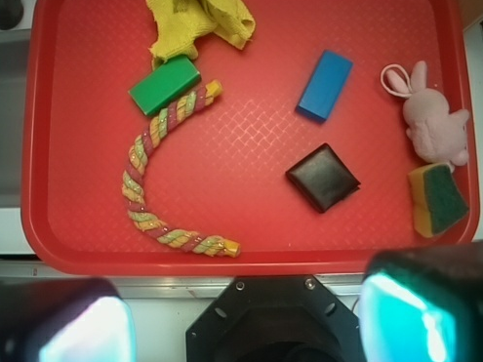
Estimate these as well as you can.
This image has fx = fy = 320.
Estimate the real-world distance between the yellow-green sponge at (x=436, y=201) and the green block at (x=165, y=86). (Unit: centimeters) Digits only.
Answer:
25.3
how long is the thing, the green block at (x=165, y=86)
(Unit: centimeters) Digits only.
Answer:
6.0
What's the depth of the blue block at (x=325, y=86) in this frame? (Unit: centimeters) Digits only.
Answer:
28.3
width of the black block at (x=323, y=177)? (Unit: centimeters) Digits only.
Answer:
4.4
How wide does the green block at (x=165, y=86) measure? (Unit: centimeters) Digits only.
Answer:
3.0
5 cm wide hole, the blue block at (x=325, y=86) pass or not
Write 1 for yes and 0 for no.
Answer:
1
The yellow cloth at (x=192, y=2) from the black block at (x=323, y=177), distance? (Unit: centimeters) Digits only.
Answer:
18.8
